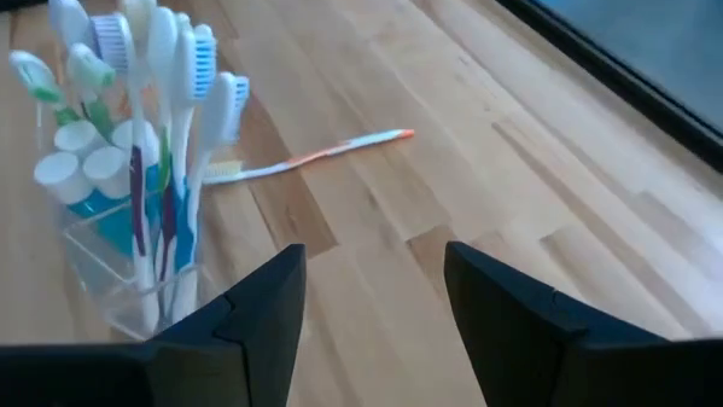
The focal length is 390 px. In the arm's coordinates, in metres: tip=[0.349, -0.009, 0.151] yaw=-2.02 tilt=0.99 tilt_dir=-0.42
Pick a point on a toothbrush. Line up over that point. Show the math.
Toothbrush: at (222, 172)
Going straight down, the gripper lands at: (377, 375)
Gap right in the picture ≈ -0.121 m
Gap up in the picture ≈ 0.155 m
Picture right, in the arm's axes = (cos(yaw), sin(yaw)) = (cos(-2.02), sin(-2.02)) = (-0.434, -0.901)
Picture up, in the arm's axes = (-sin(yaw), cos(yaw)) = (0.901, -0.434)
Move = gap right × picture right + gap up × picture up = -0.121 × (-0.434, -0.901) + 0.155 × (0.901, -0.434) = (0.192, 0.042) m
Goal = tip + move = (0.349, -0.009) + (0.192, 0.042) = (0.541, 0.033) m
Length of the move = √(0.192² + 0.042²) = 0.197 m
Already lined up (within 0.02 m)? 0.197 ≥ 0.02, so no
